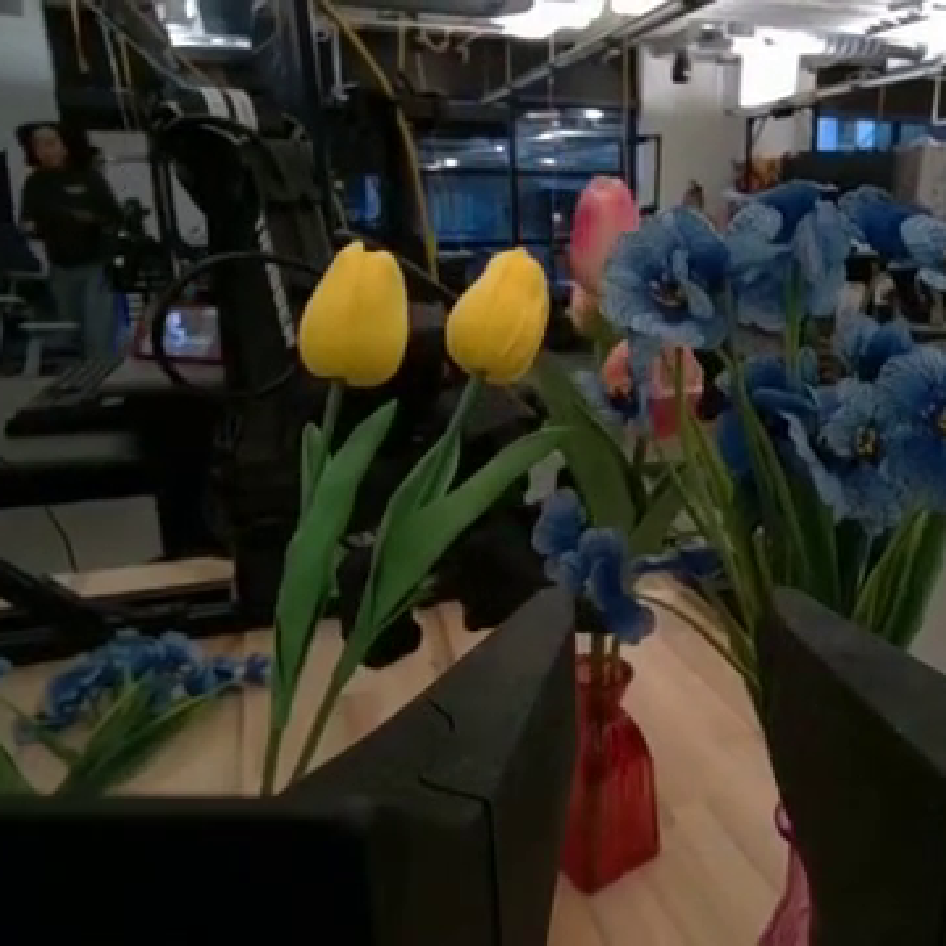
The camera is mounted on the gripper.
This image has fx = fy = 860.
To slide the yellow bud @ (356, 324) toward the vase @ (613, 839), which way should I push it, left or right, from the camera's view?
right
Which of the yellow bud or the vase would a ball rolled straight from the camera at constant speed take longer to hit, if aimed at each in turn?
the vase
If a cursor that belongs on the yellow bud sat on the vase instead, which way would it be off, right or left?
right
Does a band rising from the image's bottom edge touch the vase before it touches the yellow bud?
yes
